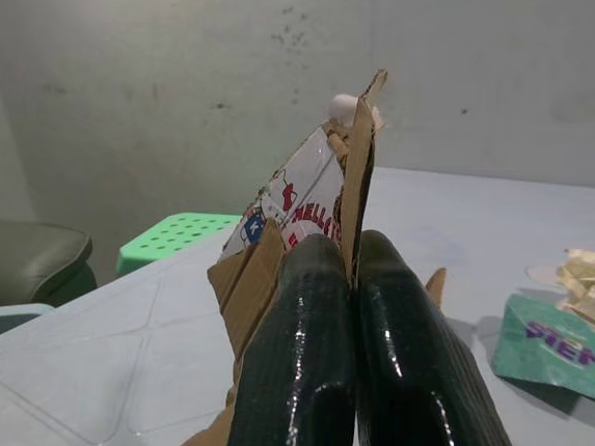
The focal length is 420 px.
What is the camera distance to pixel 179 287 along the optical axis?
1.379ft

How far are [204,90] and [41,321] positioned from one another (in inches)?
31.05

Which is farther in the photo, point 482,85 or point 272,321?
point 482,85

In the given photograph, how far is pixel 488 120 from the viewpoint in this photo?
84.8 cm

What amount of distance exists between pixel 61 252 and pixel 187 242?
0.289 meters

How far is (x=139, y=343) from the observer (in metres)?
0.332

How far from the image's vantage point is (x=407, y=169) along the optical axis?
2.928ft

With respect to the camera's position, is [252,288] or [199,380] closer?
[252,288]

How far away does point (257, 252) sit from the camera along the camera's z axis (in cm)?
18.3

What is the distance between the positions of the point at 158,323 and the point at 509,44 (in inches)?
32.85

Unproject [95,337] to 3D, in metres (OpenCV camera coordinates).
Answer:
(-0.164, 0.093, 0.343)

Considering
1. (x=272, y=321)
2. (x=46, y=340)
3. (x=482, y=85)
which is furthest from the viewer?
(x=482, y=85)

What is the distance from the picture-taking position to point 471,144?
0.860 m

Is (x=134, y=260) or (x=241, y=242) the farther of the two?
(x=134, y=260)

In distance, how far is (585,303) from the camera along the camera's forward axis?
0.333 metres

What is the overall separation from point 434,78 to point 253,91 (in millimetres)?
397

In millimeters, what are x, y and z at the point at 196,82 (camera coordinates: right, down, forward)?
(-248, -346, 1045)

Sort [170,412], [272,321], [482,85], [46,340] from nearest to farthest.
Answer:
[272,321] < [170,412] < [46,340] < [482,85]

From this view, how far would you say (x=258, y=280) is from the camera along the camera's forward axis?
0.178 metres

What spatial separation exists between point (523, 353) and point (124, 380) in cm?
27.6

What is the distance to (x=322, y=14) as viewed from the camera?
0.868m

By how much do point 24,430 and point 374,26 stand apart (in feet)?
2.784

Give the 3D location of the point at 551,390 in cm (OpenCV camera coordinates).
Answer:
(16.8, 11.1, 27.4)
